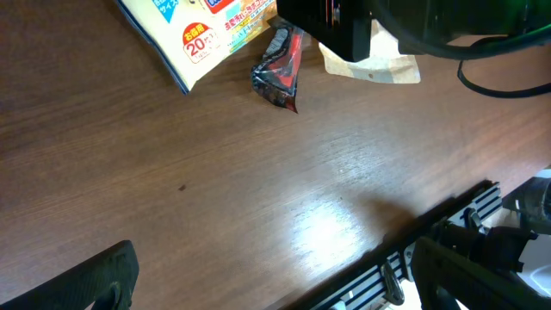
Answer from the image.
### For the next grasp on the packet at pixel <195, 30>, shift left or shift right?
left

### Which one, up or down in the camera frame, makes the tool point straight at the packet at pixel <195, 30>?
up

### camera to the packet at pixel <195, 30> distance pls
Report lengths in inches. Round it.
11

